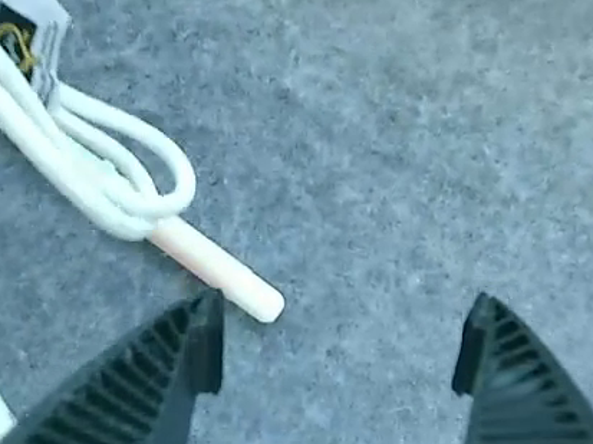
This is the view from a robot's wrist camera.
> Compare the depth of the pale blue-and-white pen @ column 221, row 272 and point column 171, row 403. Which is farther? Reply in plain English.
The pale blue-and-white pen @ column 221, row 272 is deeper.
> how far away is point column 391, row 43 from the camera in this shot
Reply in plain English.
It's about 23.2 cm away.
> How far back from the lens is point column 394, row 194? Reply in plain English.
Somewhere near 22.2 cm.
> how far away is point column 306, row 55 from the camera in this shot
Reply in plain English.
Approximately 23.1 cm.
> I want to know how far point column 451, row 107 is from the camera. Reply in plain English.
It's 22.7 cm away.
